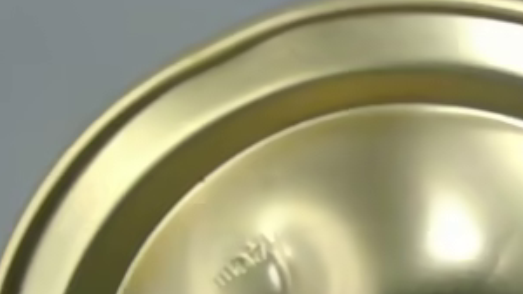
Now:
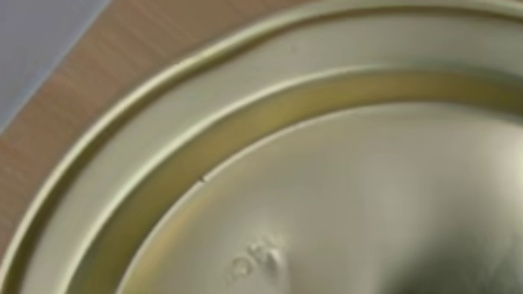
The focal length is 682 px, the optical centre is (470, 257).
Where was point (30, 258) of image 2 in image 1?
moved
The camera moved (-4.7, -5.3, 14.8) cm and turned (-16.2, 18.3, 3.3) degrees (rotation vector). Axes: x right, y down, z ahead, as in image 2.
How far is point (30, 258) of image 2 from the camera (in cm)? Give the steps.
Same point in image 1: it moved, so can't triangulate
Depth ≈ 12.6 cm
